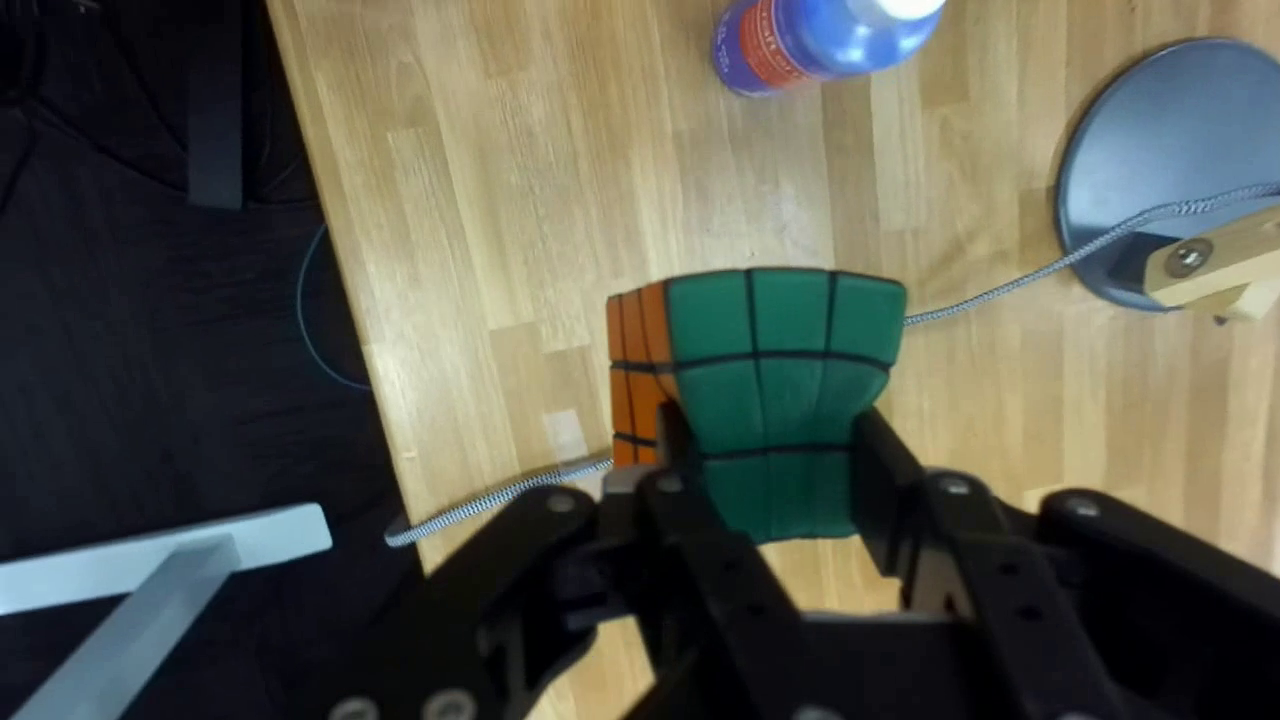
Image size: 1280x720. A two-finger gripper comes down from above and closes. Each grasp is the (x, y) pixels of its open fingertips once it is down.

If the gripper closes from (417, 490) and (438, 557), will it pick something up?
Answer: Yes

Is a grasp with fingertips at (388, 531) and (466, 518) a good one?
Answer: No

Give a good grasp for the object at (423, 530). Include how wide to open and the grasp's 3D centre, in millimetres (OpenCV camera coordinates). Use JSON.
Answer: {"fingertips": [[434, 491], [465, 537]], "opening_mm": 34, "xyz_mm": [-109, 86, 418]}

